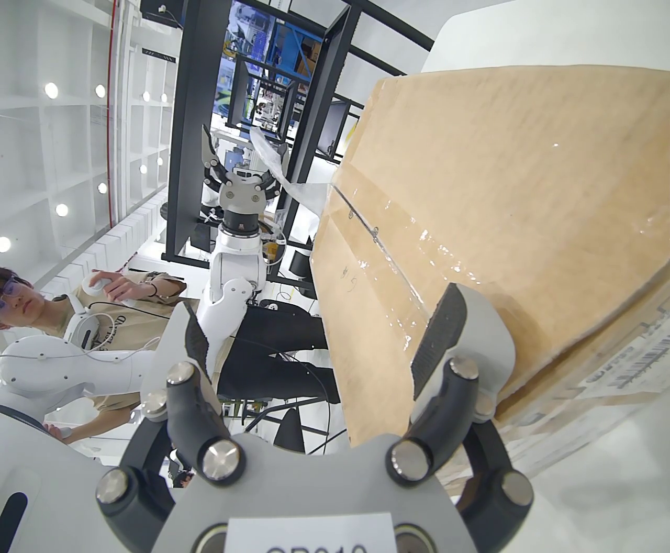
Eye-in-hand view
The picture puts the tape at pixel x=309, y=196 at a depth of thirty-five centimetres.
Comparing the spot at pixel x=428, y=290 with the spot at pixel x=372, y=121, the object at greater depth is the spot at pixel x=372, y=121.
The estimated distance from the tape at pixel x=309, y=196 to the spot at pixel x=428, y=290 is twenty-five centimetres.
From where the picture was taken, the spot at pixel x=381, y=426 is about sixteen centimetres away.
